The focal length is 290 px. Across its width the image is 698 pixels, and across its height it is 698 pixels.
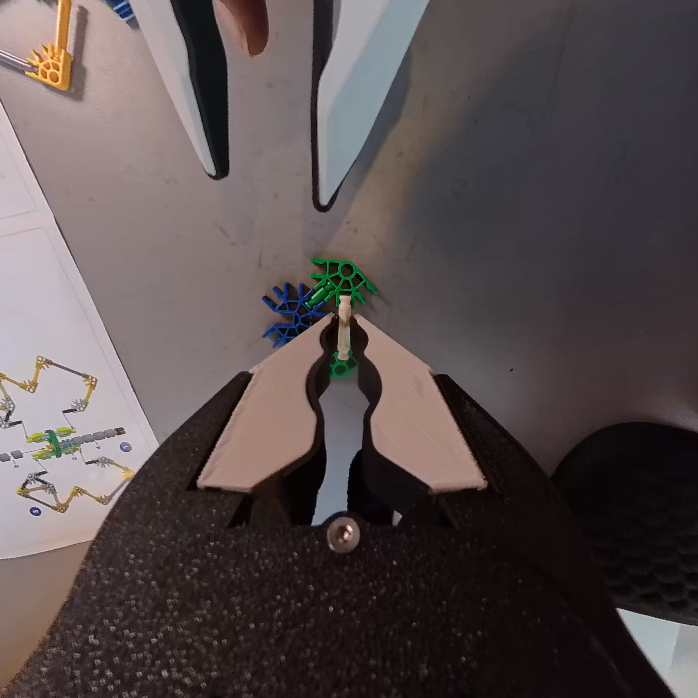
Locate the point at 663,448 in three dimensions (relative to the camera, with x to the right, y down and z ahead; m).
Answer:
(0.178, 0.056, 0.166)

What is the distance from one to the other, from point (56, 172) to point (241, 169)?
0.287ft

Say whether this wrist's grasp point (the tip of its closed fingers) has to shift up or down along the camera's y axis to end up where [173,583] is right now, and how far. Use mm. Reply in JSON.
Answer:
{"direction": "down", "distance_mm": 51}

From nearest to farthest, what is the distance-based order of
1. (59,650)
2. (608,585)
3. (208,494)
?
(59,650) → (208,494) → (608,585)

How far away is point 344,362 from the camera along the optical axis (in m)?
0.163

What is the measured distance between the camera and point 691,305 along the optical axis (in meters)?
0.160

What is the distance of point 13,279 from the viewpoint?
151 millimetres

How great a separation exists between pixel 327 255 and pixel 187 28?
0.310 feet

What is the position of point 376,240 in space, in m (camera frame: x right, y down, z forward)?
(0.014, -0.056, 0.150)

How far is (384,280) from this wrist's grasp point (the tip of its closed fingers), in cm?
2.9

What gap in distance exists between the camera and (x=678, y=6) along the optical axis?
12.5cm

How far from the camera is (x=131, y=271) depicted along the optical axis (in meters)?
0.152

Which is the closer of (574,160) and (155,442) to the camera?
(574,160)

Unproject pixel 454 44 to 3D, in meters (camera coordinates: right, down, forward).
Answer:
(0.046, -0.133, 0.128)

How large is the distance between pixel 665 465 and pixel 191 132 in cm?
27.1

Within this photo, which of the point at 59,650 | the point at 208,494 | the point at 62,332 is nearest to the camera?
the point at 59,650

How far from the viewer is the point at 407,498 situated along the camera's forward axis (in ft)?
0.225

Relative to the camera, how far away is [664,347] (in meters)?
0.167

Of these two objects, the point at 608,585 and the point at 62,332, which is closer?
the point at 62,332

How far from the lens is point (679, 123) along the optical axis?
13.7 centimetres

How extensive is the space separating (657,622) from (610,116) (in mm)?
350

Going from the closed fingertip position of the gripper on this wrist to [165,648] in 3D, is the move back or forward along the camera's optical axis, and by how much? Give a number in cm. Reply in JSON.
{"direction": "back", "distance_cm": 11.3}

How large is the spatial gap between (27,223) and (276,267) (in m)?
0.122

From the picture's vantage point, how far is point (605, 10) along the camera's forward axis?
125 millimetres

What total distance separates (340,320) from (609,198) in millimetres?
147

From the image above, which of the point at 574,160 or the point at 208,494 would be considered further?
the point at 574,160

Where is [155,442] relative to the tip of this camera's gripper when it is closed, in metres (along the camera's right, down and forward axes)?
(-0.118, 0.071, 0.026)
